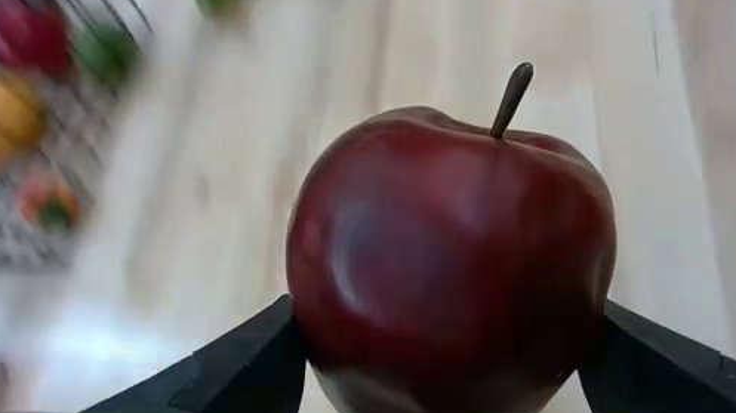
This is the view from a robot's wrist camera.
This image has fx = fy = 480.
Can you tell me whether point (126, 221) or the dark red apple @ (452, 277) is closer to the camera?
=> the dark red apple @ (452, 277)
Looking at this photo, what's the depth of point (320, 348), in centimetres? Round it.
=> about 9 cm
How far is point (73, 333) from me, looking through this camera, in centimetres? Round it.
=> about 33 cm
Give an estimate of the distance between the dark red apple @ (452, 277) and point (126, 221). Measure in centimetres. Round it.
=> about 34 cm
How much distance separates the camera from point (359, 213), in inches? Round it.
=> about 3 in
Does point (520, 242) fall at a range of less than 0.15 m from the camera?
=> yes
